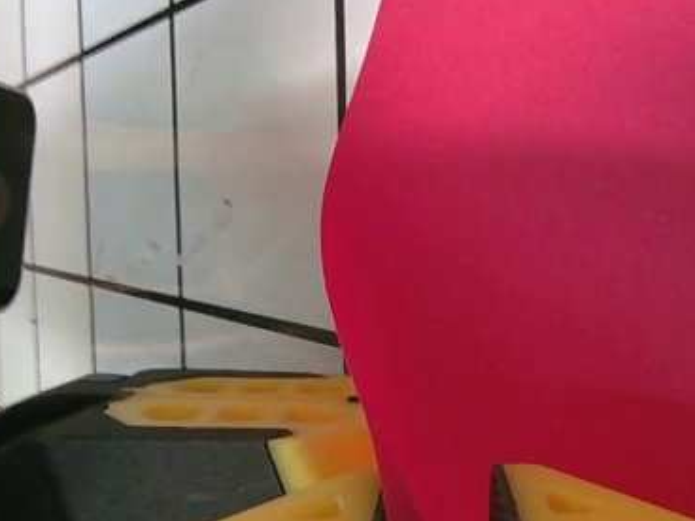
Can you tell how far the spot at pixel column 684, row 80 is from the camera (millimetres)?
106
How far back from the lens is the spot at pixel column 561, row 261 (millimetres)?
126
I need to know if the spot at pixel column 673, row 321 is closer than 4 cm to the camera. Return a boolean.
false
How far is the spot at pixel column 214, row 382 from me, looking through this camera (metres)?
0.155
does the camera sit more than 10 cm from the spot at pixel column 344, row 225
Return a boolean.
true
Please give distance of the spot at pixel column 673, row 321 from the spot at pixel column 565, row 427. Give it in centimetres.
2.9
